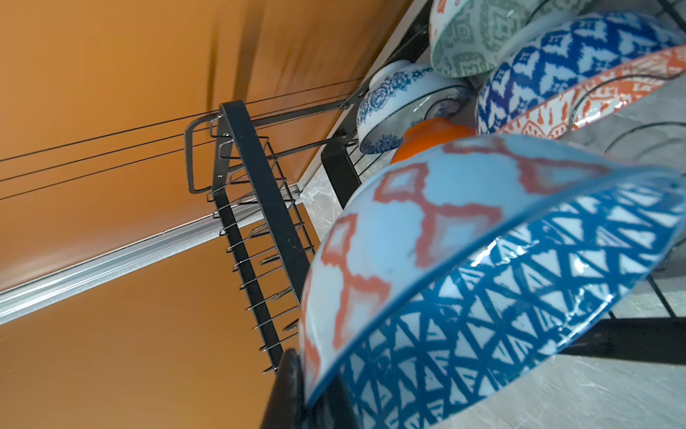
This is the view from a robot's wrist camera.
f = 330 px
Prompt: What is the depth value of the spot at pixel (74, 73) (centimeters)?
Response: 24.4 cm

Prompt: Which lies at a shorter distance from the camera: the spot at pixel (597, 363) or the spot at pixel (94, 201)?
Response: the spot at pixel (597, 363)

Prompt: How far apart, point to point, are the spot at pixel (72, 125) and the spot at pixel (104, 35) (centimeters)?
Response: 11.5 cm

Prompt: In the actual world, the spot at pixel (597, 363) is how far from the spot at pixel (59, 152) (centimeters)?
Response: 57.1 cm

